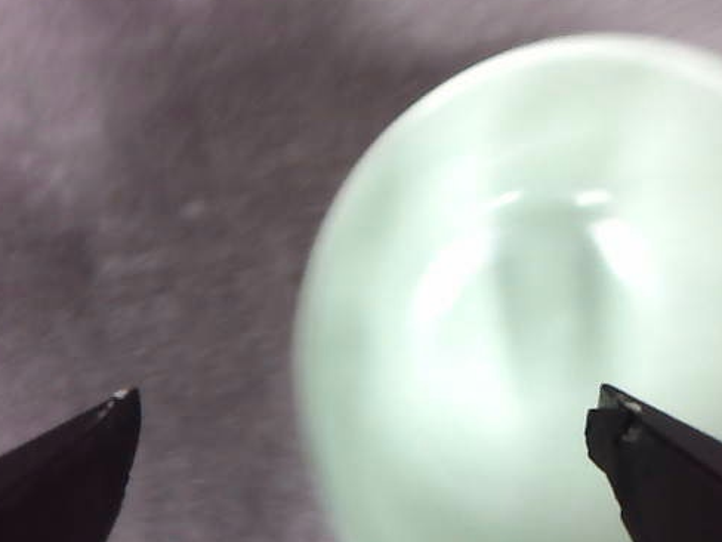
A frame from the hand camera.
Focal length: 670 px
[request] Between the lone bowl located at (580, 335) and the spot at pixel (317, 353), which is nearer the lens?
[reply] The spot at pixel (317, 353)
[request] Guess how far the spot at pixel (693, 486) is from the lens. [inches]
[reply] 3.9 in
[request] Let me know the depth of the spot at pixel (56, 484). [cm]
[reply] 10.2 cm
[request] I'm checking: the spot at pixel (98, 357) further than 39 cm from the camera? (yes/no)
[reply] No
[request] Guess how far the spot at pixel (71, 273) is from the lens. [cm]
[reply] 18.8 cm
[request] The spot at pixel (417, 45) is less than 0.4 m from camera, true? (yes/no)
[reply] Yes
